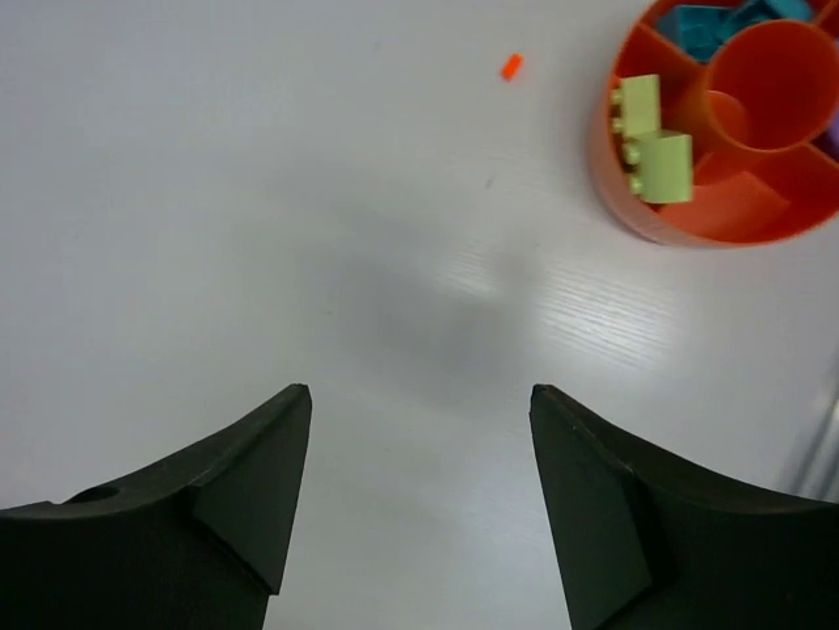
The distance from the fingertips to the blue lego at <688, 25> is 11.2 inches.
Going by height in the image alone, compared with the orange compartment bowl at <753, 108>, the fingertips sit lower.
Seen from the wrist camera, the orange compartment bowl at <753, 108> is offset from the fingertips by 8.1 inches to the right.
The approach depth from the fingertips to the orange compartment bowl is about 8.8 inches.
